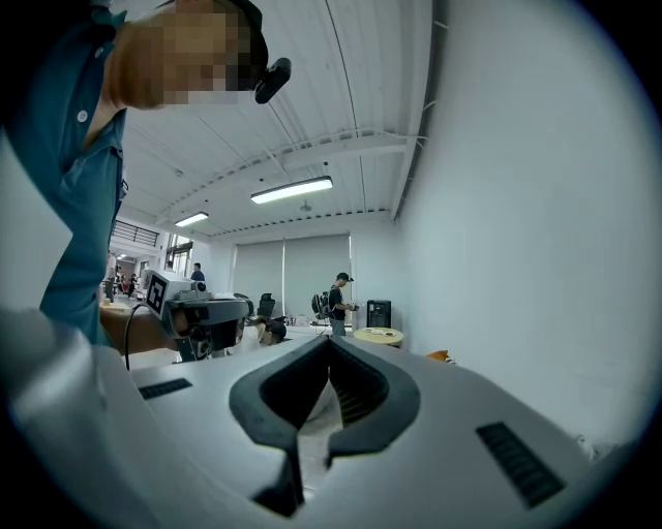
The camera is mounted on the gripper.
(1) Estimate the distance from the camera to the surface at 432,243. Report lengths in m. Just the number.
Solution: 1.57
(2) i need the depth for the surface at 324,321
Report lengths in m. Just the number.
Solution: 3.54
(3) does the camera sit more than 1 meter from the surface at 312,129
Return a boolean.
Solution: true
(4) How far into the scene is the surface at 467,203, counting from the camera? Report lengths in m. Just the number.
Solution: 0.84
